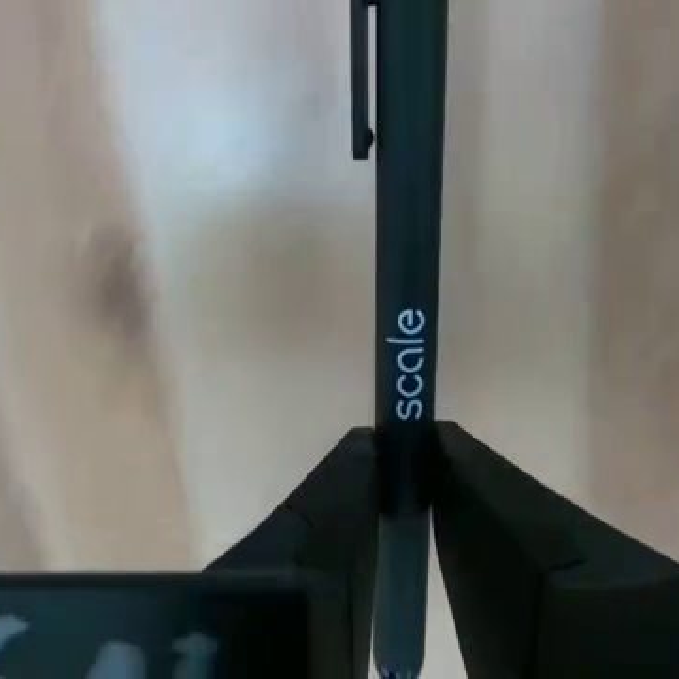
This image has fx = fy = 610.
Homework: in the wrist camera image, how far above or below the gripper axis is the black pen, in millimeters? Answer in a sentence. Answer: Moving 40 millimeters up aligns it.
